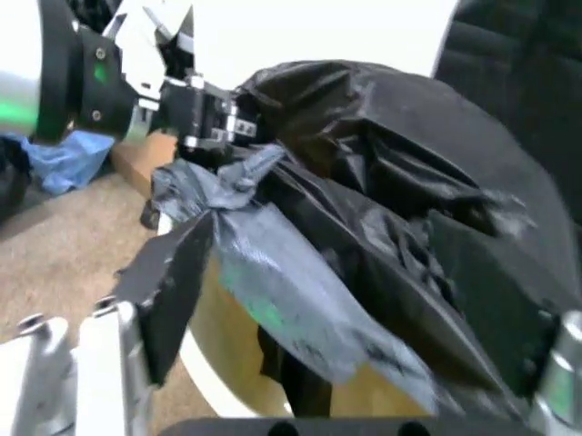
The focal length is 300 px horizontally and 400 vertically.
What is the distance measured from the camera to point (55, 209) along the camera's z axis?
2.146 ft

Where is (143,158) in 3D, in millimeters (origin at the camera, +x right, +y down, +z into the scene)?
(-355, -113, 729)

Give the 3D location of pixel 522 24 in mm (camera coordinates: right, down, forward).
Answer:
(269, -166, 330)

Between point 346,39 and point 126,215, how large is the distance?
0.55 meters

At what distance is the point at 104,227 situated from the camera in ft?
2.13

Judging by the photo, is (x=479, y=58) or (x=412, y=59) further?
(x=412, y=59)

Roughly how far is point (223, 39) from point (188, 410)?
2.009 feet

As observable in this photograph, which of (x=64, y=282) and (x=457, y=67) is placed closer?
(x=457, y=67)

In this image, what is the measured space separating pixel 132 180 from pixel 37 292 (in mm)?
272

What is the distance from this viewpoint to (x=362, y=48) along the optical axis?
1.632 feet

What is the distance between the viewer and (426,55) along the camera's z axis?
17.17 inches

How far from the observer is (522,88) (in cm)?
35.0

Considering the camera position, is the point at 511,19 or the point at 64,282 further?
the point at 64,282

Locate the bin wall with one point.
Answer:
(223, 331)

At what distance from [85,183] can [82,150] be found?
0.08 metres

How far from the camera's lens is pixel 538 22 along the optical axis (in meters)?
0.32

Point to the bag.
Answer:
(364,182)

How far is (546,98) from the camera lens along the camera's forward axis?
1.114ft

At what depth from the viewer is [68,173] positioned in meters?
0.68
